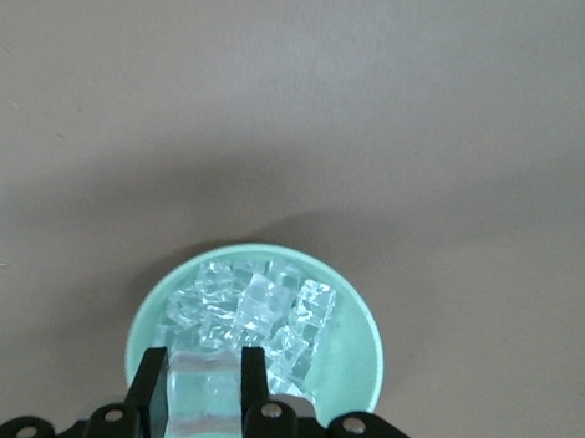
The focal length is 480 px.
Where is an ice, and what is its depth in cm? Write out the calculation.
Pixel: (203, 390)
Opposite edges: (204, 354), (204, 432)
Apparent size = 432 - 354 = 78 px
Real size ~ 2.6 cm
Distance from the camera = focal length * real size / apparent size = 480 * 2.6 / 78 = 16.0 cm
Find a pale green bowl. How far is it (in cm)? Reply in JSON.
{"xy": [345, 377], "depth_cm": 26.7}
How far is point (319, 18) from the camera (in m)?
0.272
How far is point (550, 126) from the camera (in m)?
0.277
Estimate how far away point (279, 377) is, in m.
0.279
